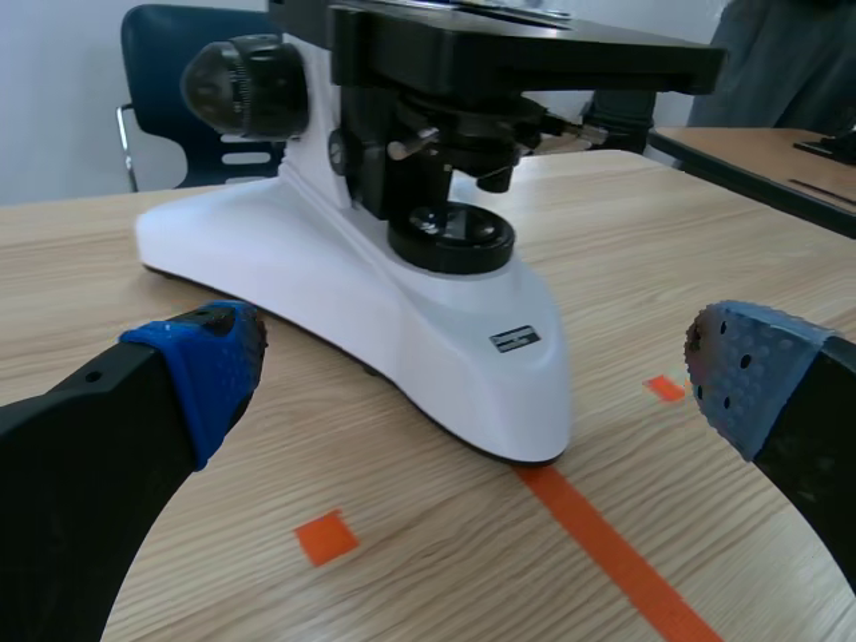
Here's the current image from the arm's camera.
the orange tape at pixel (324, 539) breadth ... 0.02 m.
